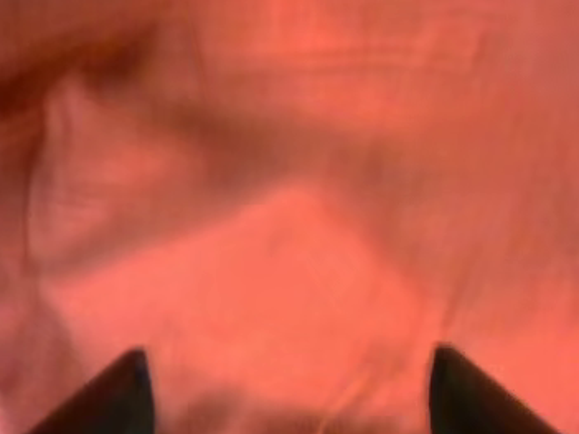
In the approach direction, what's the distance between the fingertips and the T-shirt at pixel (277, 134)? 0.074 meters.
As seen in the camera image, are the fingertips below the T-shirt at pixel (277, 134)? Yes.
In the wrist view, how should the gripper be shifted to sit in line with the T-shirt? Left by 0.004 meters; up by 0.018 meters.
